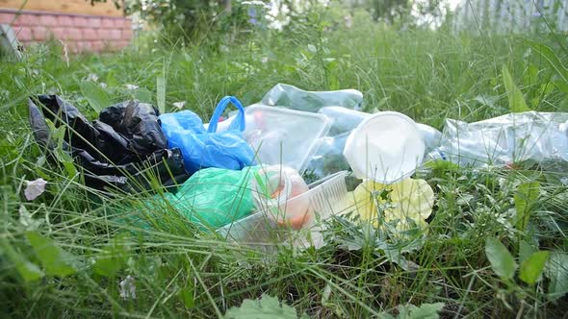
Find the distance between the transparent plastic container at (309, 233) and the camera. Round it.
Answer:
Approximately 80 centimetres.
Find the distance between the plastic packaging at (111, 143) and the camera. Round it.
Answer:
Approximately 98 centimetres.
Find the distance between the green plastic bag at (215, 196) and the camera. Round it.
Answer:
Approximately 93 centimetres.
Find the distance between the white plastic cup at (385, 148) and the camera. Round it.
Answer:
Approximately 97 centimetres.
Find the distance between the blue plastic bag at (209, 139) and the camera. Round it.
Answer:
Approximately 105 centimetres.
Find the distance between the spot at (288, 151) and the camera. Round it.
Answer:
Approximately 110 centimetres.
